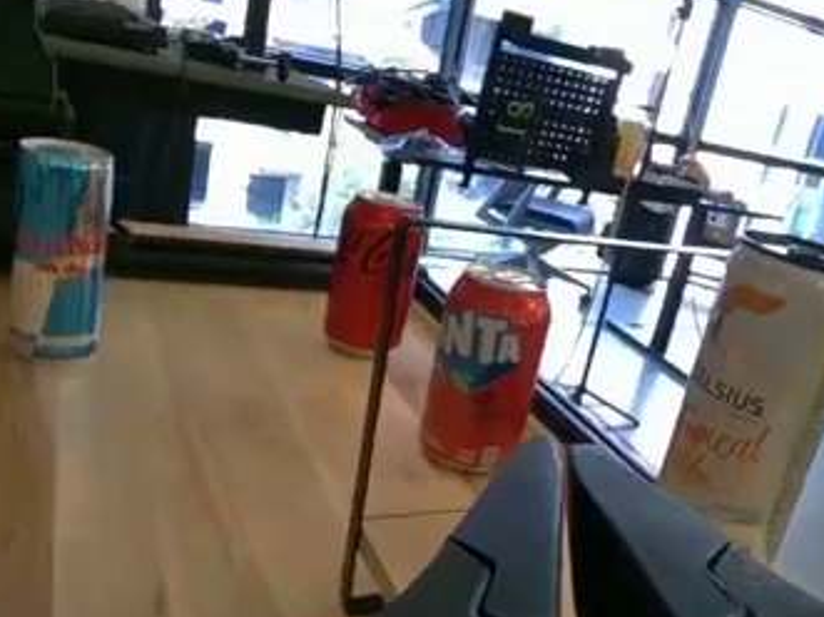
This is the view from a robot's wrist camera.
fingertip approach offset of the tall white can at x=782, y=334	18.4 centimetres
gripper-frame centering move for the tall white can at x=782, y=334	9.2 centimetres to the right; 4.9 centimetres down
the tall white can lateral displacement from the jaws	9.2 centimetres to the right
